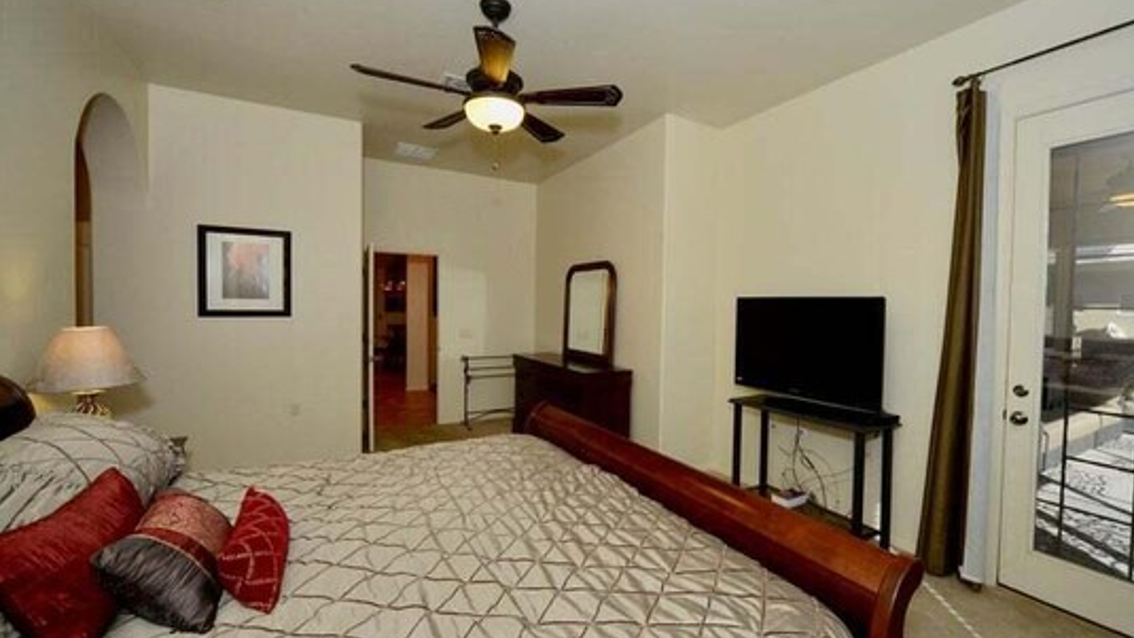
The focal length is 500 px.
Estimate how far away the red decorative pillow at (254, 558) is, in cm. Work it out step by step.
Endpoints: (278, 501), (238, 602)
Real size ≈ 28.8 cm
Size in the image = √((278 - 238)² + (602 - 501)²) = 109 px
Depth = focal length × real size / size in the image = 500 × 28.8 / 109 = 132.1 cm
